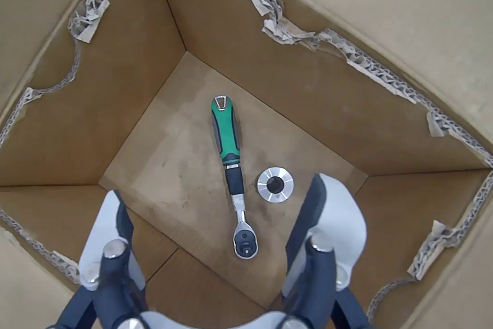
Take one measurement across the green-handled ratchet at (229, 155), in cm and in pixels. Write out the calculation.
Actual size ≈ 20.3 cm
Edges: (219, 95), (248, 258)
Size in the image = sqrt((248 - 219)^2 + (258 - 95)^2) = 166 px
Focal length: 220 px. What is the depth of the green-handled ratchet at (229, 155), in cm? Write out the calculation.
Distance from the camera = focal length * actual size / size in the image = 220 * 20.3 / 166 = 26.9 cm
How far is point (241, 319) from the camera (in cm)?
24.2
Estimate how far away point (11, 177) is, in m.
0.18
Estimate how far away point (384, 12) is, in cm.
13.0
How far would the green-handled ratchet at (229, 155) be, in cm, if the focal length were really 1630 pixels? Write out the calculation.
Distance from the camera = focal length * actual size / size in the image = 1630 * 20.3 / 166 = 199.3 cm
